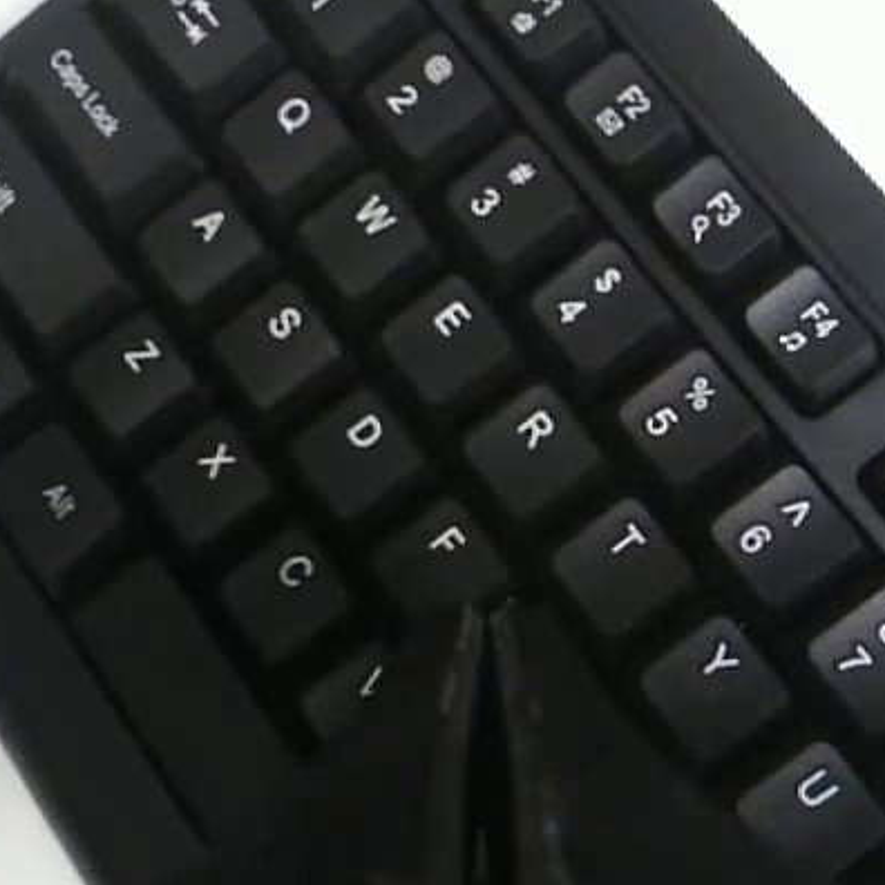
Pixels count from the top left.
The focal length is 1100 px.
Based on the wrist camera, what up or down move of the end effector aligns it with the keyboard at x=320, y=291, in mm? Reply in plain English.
The keyboard is 38 mm up.
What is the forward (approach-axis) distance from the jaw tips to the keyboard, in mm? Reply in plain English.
50 mm along the approach axis.
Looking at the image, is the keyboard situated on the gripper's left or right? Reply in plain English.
Looks like left.
